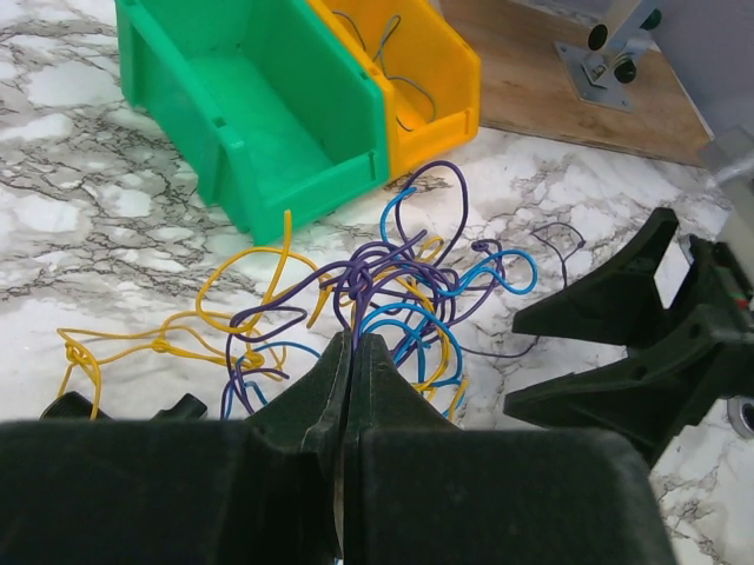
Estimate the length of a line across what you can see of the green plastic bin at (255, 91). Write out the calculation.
Physical size: about 12.9 cm
Edge pixels: (178, 146), (329, 32)
Apparent size = sqrt((329 - 178)^2 + (146 - 32)^2) = 189 px
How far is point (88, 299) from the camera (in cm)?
25.7
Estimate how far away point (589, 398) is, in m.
0.244
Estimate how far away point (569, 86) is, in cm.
55.9
